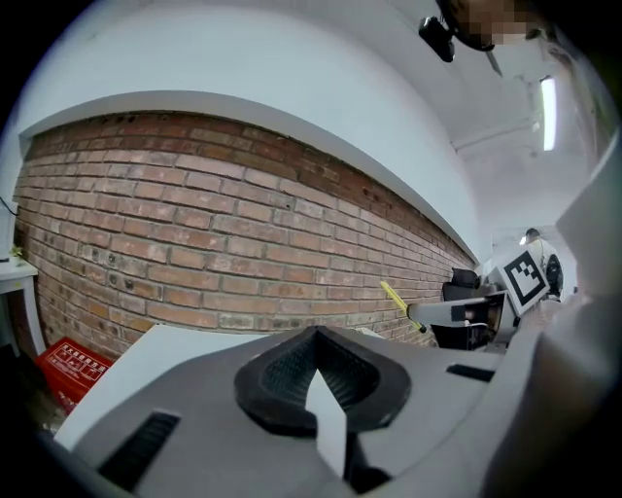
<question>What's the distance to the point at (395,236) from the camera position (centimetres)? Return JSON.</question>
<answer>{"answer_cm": 71.8}</answer>
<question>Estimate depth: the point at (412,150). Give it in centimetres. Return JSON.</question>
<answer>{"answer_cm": 61.6}</answer>
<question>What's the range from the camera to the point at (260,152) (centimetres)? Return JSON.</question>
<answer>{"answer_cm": 43.7}</answer>
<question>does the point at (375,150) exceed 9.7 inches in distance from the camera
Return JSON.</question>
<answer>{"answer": true}</answer>
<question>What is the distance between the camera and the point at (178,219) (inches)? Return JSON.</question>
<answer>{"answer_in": 13.2}</answer>
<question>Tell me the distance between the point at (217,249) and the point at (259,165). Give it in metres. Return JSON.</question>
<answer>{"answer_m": 0.304}</answer>
